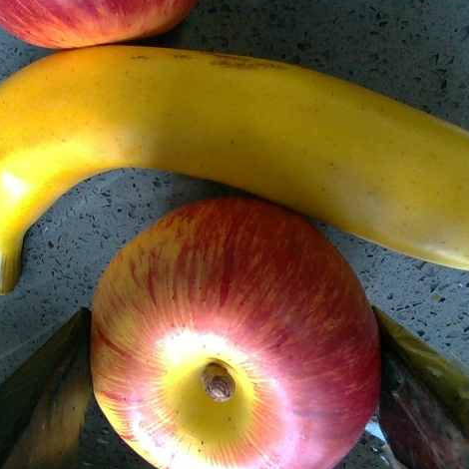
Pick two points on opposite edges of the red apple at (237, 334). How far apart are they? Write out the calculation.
Actual size ≈ 6.0 cm
Opposite edges: (92, 334), (377, 334)
Size in pixels = 377 - 92 = 285 px
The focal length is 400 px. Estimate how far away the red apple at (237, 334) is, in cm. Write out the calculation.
Distance = focal length * actual size / size in pixels = 400 * 6.0 / 285 = 8.4 cm
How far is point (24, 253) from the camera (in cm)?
17.2
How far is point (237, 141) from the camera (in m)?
0.10
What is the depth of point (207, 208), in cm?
9.6
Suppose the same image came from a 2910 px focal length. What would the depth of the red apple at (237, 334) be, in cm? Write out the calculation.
Distance = focal length * actual size / size in pixels = 2910 * 6.0 / 285 = 61.3 cm
